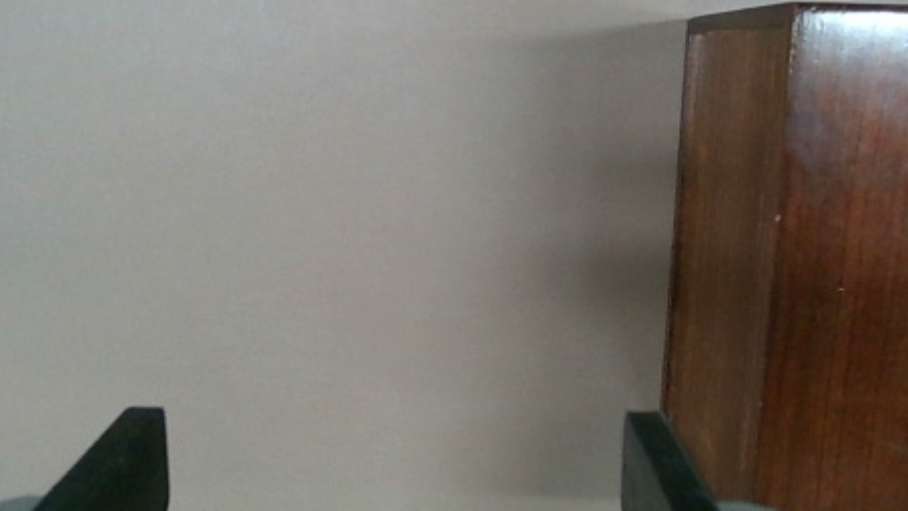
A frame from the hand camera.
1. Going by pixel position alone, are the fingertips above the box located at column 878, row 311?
no
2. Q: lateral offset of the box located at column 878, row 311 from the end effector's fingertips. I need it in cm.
right by 24.6 centimetres
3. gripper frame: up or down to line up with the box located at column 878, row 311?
down
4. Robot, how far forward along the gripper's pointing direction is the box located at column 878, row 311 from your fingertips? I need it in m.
0.251 metres
